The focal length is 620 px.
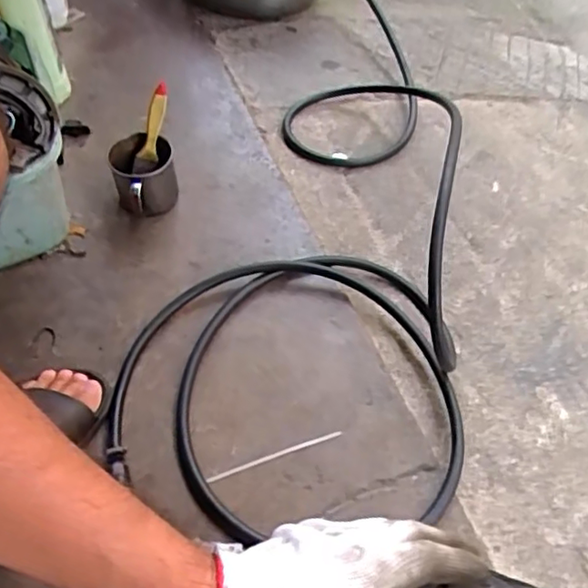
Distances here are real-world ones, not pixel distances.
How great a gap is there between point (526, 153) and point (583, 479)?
2.009ft

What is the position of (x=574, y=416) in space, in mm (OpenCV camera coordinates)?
(338, 147, 741)

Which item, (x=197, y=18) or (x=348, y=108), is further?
(x=197, y=18)

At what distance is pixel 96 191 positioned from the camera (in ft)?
2.982

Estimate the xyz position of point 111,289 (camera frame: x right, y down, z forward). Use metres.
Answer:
(-0.236, -0.005, 0.798)

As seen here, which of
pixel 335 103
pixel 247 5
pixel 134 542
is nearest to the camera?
pixel 134 542

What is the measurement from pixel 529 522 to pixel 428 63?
2.913ft

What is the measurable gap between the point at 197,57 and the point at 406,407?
738 millimetres

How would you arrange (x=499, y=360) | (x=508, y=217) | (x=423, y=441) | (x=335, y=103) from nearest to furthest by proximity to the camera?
(x=423, y=441), (x=499, y=360), (x=508, y=217), (x=335, y=103)

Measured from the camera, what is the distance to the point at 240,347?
2.431 feet

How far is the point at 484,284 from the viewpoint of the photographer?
0.856m

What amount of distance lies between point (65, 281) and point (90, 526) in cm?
55.7

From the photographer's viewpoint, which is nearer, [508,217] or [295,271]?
[295,271]

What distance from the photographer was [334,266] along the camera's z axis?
2.647ft

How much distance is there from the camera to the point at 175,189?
2.872 feet

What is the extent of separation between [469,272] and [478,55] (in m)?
0.602

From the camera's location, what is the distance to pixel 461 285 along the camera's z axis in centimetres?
85.2

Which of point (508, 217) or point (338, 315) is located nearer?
point (338, 315)

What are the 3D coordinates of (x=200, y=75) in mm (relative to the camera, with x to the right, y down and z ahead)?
(-163, -383, 1076)

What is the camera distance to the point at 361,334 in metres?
0.767

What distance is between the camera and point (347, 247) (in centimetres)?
86.1

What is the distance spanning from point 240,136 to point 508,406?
56.3 cm

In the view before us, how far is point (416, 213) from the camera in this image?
36.27 inches
